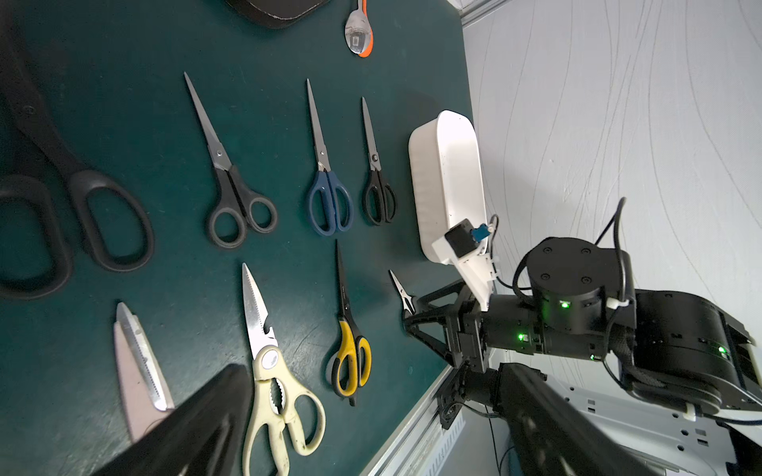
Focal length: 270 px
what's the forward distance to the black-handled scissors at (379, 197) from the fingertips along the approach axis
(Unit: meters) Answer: 0.291 meters
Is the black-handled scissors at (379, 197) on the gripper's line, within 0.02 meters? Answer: no
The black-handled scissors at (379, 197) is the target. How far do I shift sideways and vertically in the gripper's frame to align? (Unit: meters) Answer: right: 0.004 meters / down: 0.043 meters
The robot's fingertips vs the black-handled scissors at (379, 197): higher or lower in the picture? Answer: lower
